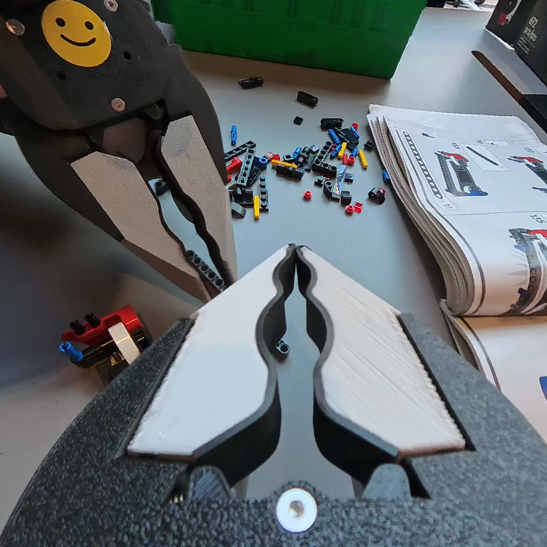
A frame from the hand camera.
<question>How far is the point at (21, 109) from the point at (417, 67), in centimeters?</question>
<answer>About 47.8 centimeters apart.</answer>
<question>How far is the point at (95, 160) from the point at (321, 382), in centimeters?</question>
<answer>About 16.0 centimeters apart.</answer>
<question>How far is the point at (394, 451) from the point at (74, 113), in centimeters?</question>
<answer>About 18.3 centimeters apart.</answer>
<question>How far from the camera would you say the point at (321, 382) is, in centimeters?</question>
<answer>Its depth is about 7.6 centimeters.</answer>
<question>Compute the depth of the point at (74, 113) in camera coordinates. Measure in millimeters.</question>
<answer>Depth: 166 millimeters.</answer>
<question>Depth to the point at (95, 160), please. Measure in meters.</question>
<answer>The depth is 0.178 meters.</answer>
